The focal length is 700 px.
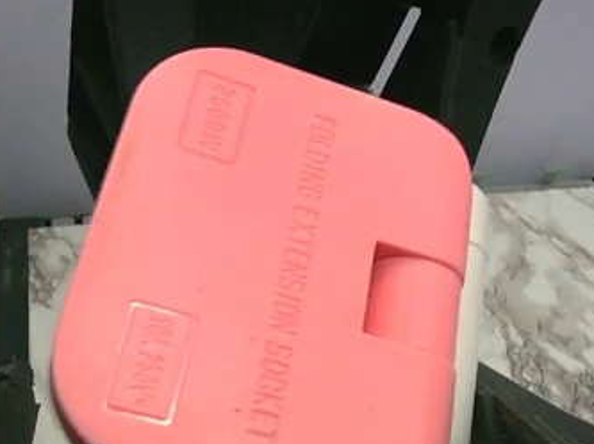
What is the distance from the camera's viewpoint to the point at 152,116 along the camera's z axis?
97 mm

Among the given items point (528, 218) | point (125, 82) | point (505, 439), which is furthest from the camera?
point (528, 218)

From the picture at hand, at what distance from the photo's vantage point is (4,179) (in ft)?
2.20

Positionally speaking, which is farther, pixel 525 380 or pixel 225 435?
pixel 525 380

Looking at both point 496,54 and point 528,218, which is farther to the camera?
point 528,218

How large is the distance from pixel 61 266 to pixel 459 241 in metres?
0.55

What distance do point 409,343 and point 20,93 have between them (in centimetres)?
61.2

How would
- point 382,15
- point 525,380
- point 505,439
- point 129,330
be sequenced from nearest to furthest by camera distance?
point 129,330, point 505,439, point 382,15, point 525,380

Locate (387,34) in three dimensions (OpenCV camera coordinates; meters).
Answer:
(0.025, -0.050, 0.197)

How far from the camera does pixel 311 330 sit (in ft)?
0.30

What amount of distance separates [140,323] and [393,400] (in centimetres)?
3.6

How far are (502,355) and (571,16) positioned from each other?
0.40 meters

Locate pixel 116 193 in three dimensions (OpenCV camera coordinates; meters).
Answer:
(-0.023, -0.004, 0.091)

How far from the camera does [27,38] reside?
60.8 centimetres

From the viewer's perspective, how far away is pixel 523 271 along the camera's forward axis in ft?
2.18

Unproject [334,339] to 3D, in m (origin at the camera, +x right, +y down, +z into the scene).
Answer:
(0.005, 0.016, 0.093)

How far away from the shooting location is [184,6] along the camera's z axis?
14.7cm

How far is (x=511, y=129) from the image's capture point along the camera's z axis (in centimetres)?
82.6

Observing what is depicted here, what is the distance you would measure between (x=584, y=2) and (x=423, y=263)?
0.75 m

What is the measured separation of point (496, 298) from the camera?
62.9cm

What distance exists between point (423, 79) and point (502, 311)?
477mm

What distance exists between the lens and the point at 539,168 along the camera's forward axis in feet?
2.86

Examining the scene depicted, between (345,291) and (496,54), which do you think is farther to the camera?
(496,54)
